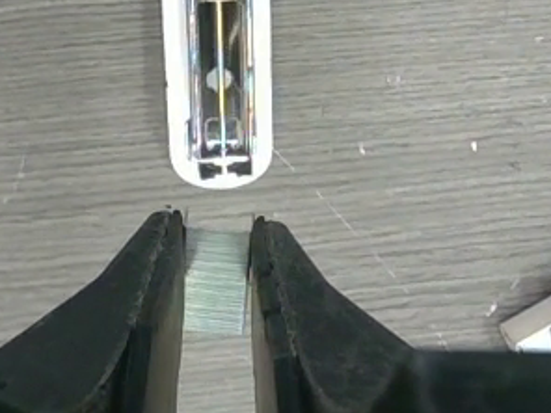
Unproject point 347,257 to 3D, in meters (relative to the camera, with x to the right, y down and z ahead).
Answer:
(0.022, 0.016, 0.256)

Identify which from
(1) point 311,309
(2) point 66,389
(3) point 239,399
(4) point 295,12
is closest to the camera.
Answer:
(2) point 66,389

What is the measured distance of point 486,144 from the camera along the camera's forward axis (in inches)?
9.77

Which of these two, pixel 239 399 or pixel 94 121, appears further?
pixel 239 399

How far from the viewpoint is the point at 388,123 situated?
24.2 centimetres

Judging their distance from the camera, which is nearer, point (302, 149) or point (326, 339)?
point (326, 339)

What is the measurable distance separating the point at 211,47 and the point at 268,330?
123 millimetres

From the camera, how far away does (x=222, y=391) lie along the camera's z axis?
268mm

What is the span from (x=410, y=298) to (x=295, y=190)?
0.175 ft

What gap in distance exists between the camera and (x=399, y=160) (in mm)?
247

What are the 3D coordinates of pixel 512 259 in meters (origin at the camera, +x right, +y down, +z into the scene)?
(0.075, 0.016, 0.263)

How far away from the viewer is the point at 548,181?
0.255 metres

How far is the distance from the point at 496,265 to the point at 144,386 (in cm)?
20.0

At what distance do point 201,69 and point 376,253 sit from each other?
0.088 m

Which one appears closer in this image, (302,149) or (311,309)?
(311,309)

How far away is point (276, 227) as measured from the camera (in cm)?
13.7

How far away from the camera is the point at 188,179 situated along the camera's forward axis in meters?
0.232

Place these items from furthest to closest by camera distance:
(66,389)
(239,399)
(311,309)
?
(239,399), (311,309), (66,389)

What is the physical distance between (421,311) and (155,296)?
17.7 centimetres

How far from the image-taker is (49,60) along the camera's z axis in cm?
22.4

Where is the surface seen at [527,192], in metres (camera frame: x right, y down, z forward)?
(0.078, -0.005, 0.255)

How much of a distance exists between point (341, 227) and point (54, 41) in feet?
0.338

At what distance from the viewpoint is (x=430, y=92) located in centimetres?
24.0
